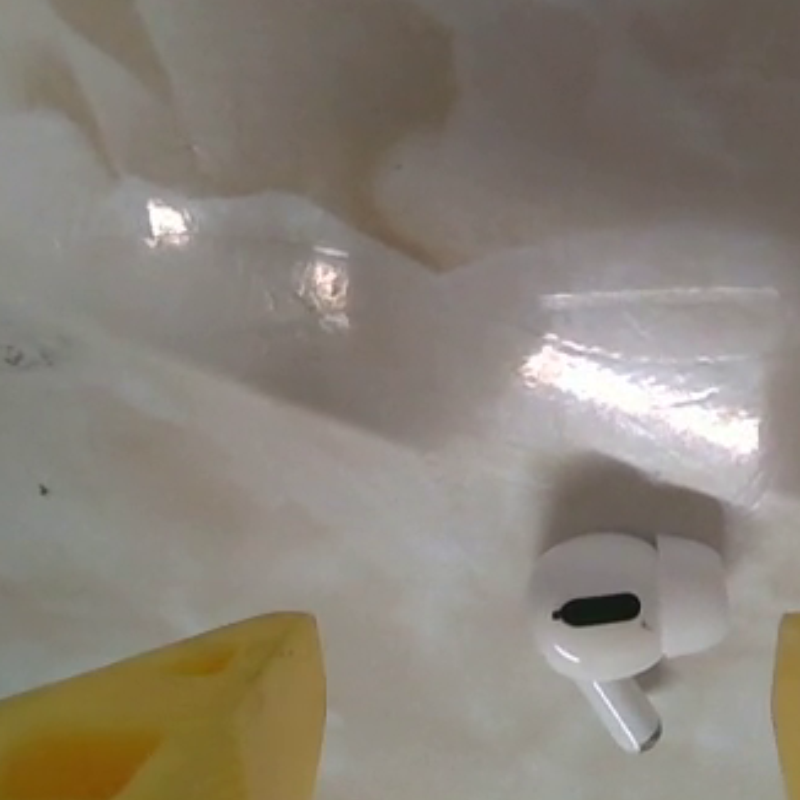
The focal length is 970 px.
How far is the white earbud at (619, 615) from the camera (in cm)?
10.2
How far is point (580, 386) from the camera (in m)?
0.102
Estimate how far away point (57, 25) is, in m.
0.091
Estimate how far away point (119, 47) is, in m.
0.092
